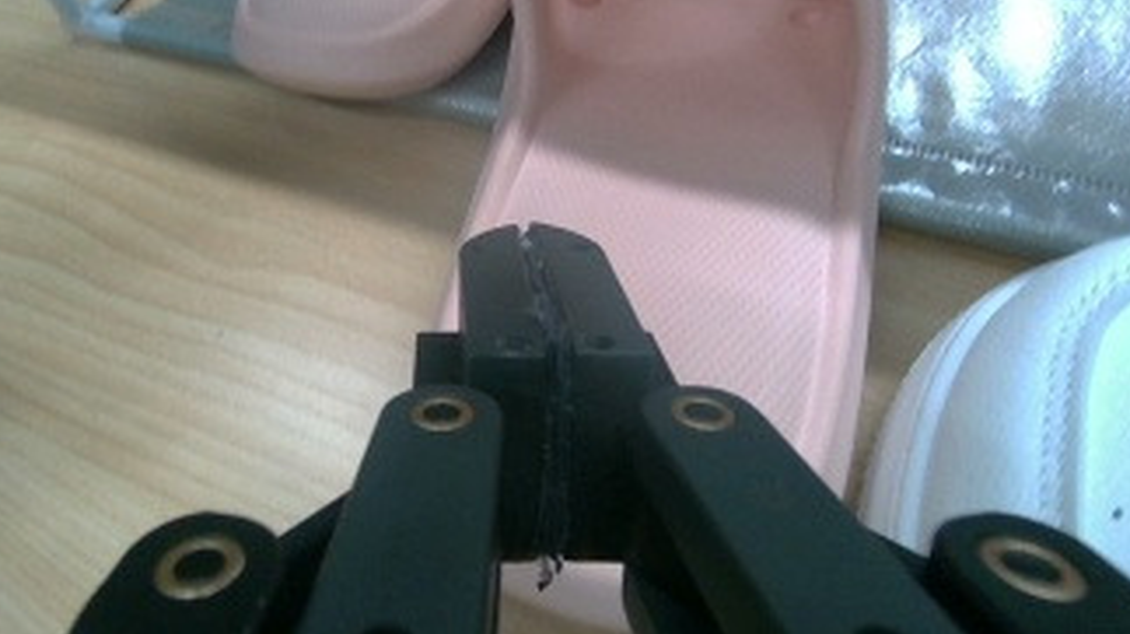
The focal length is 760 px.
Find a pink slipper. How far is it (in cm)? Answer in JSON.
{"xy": [690, 124], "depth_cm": 18.5}
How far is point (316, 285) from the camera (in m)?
0.223
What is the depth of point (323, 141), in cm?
25.7
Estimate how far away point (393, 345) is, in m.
0.206
